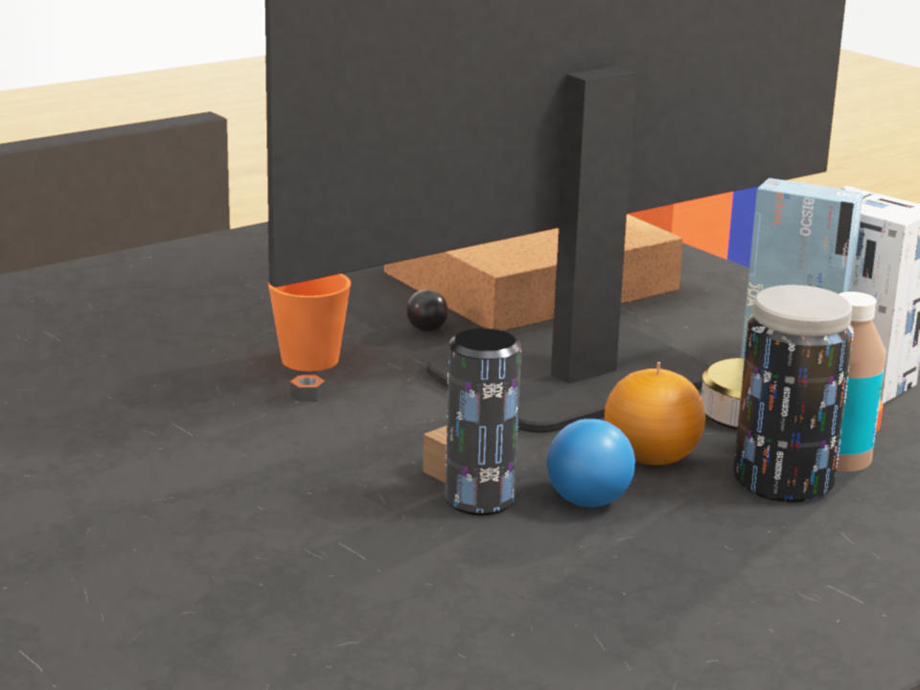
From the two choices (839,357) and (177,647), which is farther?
(839,357)

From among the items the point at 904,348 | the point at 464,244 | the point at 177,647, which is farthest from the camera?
the point at 904,348

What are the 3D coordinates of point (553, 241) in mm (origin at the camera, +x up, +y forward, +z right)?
(103, 1694, 93)

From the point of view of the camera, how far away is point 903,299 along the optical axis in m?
1.459

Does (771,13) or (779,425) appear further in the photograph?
(771,13)

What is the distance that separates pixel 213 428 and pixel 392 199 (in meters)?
0.246

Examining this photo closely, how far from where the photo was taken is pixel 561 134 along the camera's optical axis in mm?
1420

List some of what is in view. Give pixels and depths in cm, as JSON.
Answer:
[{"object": "jar", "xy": [793, 393], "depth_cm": 126.9}, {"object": "nut", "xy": [308, 388], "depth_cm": 145.4}]

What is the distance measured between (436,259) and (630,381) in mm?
382

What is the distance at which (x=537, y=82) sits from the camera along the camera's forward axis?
1.387m

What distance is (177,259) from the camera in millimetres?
1785

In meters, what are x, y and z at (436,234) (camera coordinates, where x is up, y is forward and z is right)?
(0.090, 1.377, -0.019)

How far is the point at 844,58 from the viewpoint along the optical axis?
22.044 ft

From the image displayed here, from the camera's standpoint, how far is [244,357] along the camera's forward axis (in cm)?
154.4

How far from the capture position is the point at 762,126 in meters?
1.560

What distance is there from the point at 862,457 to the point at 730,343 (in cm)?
27.1

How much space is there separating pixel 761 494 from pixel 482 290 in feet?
1.337

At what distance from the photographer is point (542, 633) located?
112.5 cm
